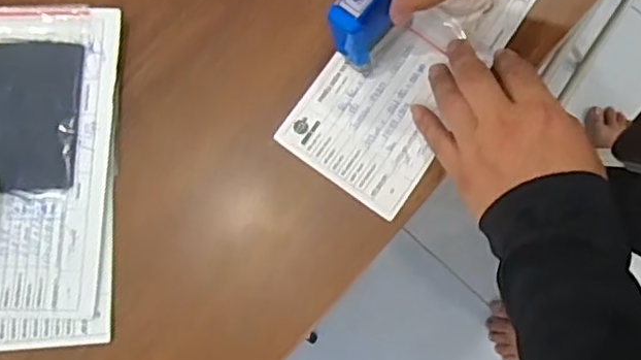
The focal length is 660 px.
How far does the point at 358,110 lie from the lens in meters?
0.455

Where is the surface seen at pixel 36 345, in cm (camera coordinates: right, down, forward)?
(-18.3, 10.6, 45.7)

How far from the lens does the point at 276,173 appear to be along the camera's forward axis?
17.82 inches

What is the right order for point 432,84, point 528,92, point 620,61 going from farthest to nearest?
point 620,61 → point 432,84 → point 528,92

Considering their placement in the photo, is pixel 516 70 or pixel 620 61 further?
pixel 620 61

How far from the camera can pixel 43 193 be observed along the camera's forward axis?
1.535ft

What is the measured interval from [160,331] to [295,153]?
0.477 ft

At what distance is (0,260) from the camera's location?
465 millimetres

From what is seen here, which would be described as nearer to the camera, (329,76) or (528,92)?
(528,92)

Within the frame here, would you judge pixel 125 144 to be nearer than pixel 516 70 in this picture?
No

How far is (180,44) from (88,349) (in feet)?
0.692

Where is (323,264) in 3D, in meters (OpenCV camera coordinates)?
(0.002, 0.055, 0.443)

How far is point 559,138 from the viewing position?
37.1 centimetres

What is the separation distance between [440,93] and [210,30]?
170 millimetres

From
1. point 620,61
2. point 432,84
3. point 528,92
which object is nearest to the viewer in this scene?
point 528,92

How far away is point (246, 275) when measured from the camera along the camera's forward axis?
45.1cm

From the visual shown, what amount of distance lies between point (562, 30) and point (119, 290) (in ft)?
1.142

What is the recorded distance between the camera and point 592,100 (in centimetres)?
115.5

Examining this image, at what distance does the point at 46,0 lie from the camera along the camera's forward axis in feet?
1.599

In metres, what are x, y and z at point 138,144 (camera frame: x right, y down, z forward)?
(-0.123, -0.024, 0.463)

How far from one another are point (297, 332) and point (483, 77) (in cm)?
20.3

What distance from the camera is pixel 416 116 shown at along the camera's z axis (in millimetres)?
442

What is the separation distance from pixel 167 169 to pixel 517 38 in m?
0.257
